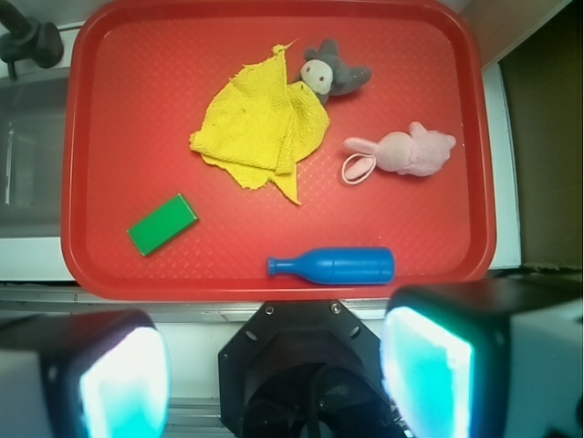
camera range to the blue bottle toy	266mm
